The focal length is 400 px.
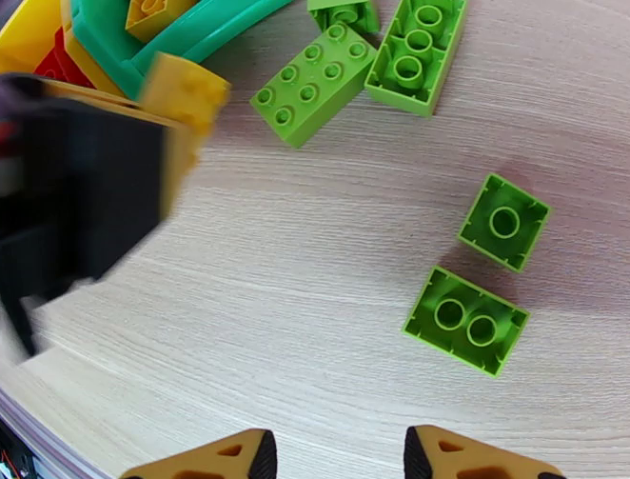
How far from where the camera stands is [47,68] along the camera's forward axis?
259mm

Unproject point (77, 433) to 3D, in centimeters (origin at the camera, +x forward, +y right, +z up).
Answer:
(26.4, -20.7, -16.4)

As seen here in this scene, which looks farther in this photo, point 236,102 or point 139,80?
point 236,102

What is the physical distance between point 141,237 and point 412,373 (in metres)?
0.136

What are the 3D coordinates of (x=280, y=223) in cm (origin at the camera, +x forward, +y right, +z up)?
(20.7, -1.8, 0.8)

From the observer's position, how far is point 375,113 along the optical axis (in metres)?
0.193

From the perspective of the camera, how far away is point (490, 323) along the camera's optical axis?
15.4cm

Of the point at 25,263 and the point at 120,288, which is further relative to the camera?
the point at 120,288

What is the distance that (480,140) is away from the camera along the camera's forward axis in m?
0.176

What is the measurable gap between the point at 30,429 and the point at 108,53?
1.219 ft

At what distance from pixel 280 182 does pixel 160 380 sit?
0.478ft

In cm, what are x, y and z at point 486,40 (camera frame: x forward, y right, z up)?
(17.5, 8.8, 10.4)

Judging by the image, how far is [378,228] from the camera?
190 millimetres

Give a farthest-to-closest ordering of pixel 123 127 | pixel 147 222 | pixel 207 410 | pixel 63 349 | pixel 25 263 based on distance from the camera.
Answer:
pixel 63 349 → pixel 207 410 → pixel 147 222 → pixel 123 127 → pixel 25 263

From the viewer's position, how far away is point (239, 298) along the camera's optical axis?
21.3 centimetres

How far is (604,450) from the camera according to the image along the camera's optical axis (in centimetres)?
14.5

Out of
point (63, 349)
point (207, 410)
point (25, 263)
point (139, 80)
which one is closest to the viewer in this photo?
point (25, 263)

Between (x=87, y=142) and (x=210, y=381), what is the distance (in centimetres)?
16.5

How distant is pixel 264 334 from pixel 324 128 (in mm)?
112

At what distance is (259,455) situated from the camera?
75 millimetres

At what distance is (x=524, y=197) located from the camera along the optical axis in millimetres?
148

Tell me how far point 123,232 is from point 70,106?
0.047m

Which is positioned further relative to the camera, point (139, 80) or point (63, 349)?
point (63, 349)
